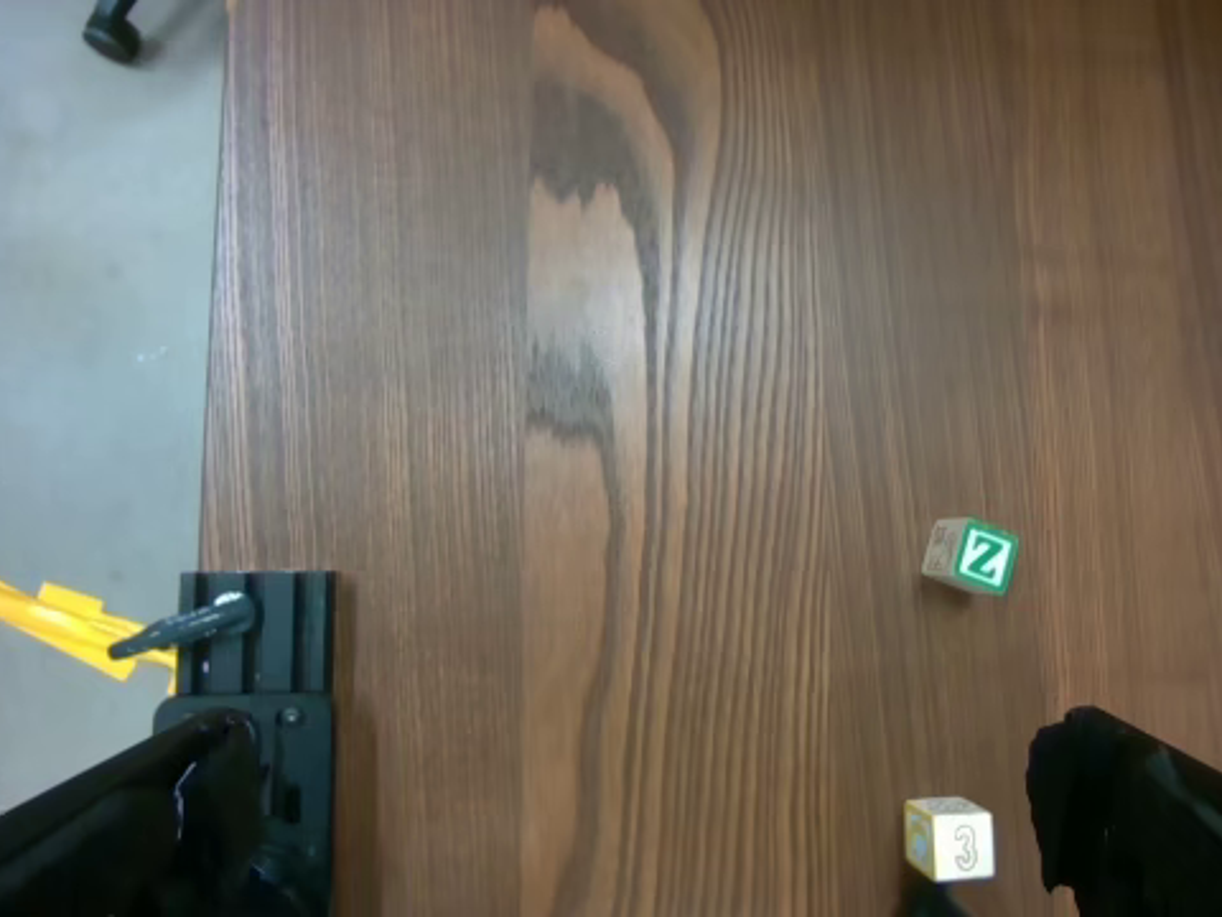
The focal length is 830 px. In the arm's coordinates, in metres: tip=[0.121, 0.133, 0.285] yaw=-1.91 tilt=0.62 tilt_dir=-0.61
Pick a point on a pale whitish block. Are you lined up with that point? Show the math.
Pale whitish block: pixel (948, 824)
Spot straight below the gripper: (535, 616)
Gap right in the image ≈ 0.190 m
Gap up in the image ≈ -0.094 m
Image right, in the arm's axes = (cos(yaw), sin(yaw)) = (cos(-1.91), sin(-1.91)) = (-0.333, -0.943)
Image up, in the arm's axes = (-sin(yaw), cos(yaw)) = (0.943, -0.333)
Move = gap right * image right + gap up * image up = 0.190 * (-0.333, -0.943) + (-0.094) * (0.943, -0.333) = (-0.152, -0.148) m
Goal = tip + move = (0.121, 0.133) + (-0.152, -0.148) = (-0.031, -0.015) m
Distance to move = sqrt((-0.152)^2 + (-0.148)^2) = 0.212 m
Lined up (within 0.02 m)? 0.212 >= 0.02, so no
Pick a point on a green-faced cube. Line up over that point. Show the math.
Green-faced cube: pixel (971, 556)
Spot straight below the gripper: (535, 616)
Gap right in the image ≈ 0.206 m
Gap up in the image ≈ 0.029 m
Image right, in the arm's axes = (cos(yaw), sin(yaw)) = (cos(-1.91), sin(-1.91)) = (-0.333, -0.943)
Image up, in the arm's axes = (-sin(yaw), cos(yaw)) = (0.943, -0.333)
Move = gap right * image right + gap up * image up = 0.206 * (-0.333, -0.943) + 0.029 * (0.943, -0.333) = (-0.041, -0.204) m
Goal = tip + move = (0.121, 0.133) + (-0.041, -0.204) = (0.080, -0.071) m
Distance to move = sqrt((-0.041)^2 + (-0.204)^2) = 0.208 m
Already lined up (within 0.02 m)? 0.208 >= 0.02, so no
